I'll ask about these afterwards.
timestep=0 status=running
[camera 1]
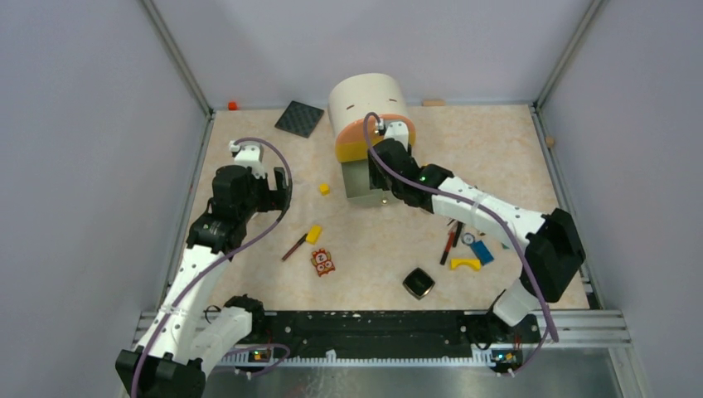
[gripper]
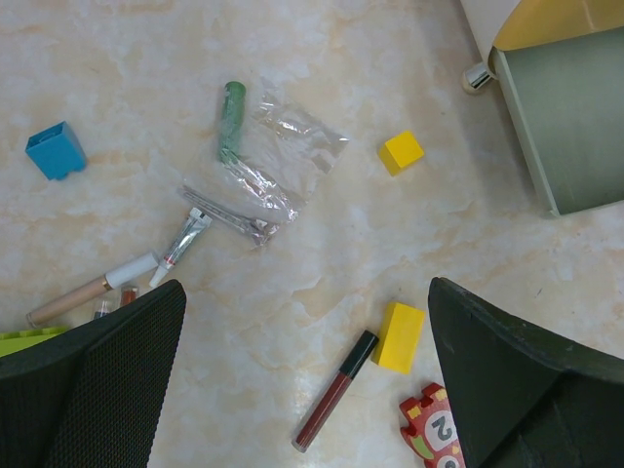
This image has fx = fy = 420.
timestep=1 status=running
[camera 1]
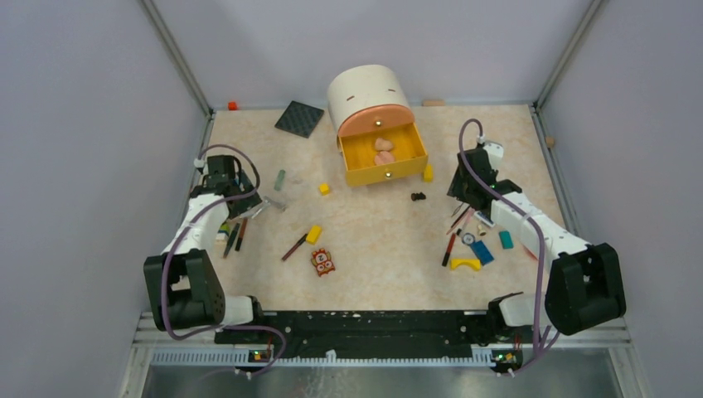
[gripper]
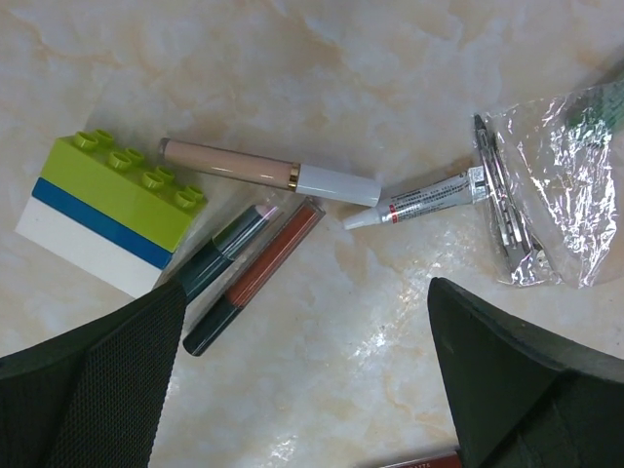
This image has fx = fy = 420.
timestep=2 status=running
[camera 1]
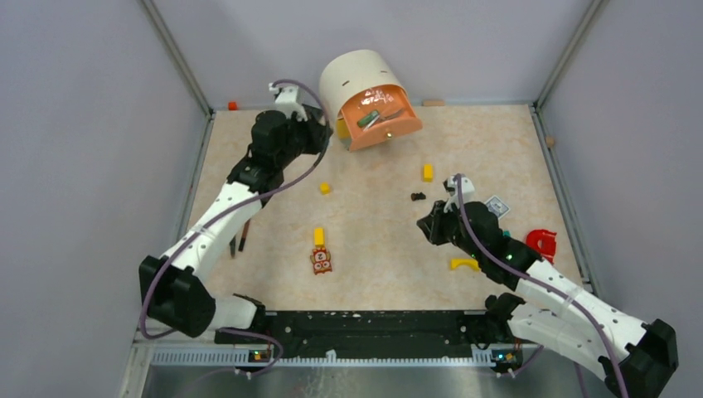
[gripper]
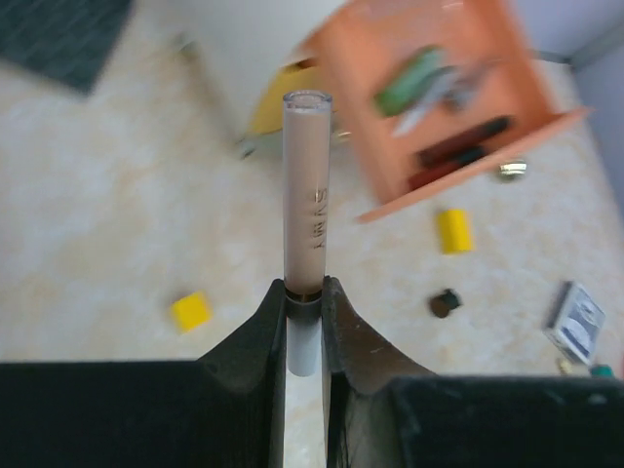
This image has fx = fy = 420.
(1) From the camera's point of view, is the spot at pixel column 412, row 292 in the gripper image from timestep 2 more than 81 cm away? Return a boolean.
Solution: false
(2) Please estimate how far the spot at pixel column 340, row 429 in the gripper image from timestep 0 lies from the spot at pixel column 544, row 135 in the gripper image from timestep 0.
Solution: 31.4 cm
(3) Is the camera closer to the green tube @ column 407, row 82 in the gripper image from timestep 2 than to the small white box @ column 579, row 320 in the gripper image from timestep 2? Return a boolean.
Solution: true
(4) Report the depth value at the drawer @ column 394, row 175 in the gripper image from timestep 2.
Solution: 26.3 cm
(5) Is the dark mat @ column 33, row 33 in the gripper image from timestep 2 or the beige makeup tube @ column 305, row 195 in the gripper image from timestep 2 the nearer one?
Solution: the beige makeup tube
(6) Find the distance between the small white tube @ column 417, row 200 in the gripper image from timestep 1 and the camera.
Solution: 20.1 cm
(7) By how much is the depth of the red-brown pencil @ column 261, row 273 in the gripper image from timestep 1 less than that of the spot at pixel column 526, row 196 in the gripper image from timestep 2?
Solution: 39.2 cm
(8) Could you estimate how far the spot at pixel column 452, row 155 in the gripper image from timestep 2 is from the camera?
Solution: 29.7 cm
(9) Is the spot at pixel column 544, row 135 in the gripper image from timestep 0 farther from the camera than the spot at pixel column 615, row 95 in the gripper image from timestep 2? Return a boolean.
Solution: false
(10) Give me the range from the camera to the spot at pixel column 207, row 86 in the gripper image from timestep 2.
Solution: 43.6 cm
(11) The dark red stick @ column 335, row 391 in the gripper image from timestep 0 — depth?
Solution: 32.4 cm
